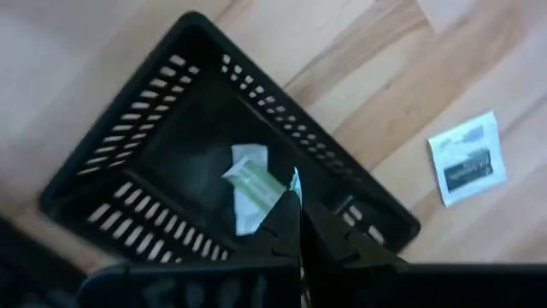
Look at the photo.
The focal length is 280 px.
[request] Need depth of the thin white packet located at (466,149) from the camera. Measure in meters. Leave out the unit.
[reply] 0.198
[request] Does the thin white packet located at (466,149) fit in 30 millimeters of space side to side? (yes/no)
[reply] no
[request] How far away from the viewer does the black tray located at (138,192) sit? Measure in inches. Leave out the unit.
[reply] 6.4
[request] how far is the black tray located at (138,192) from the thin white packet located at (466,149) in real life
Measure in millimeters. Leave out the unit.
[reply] 223
